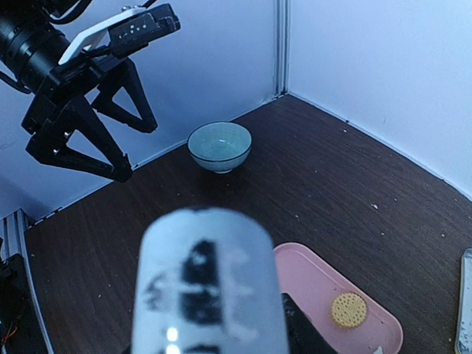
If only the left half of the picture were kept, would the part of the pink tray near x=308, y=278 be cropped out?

yes

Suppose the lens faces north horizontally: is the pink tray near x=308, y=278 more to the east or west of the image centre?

east

